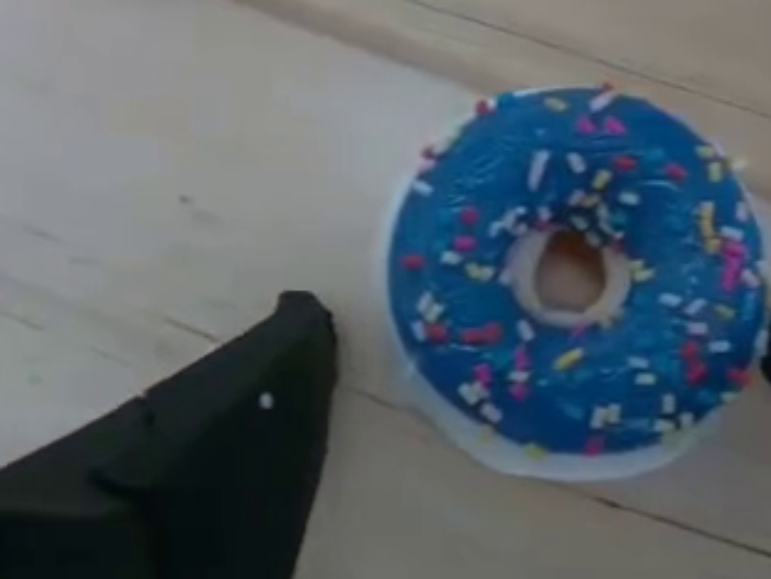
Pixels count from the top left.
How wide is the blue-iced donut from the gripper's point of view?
approximately 4 cm
